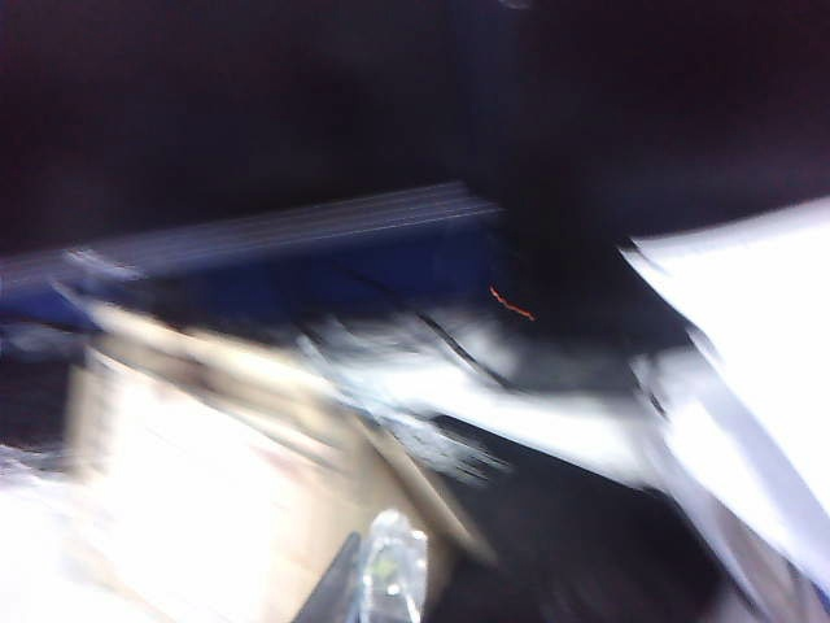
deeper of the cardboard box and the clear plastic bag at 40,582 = clear plastic bag
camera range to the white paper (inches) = 12
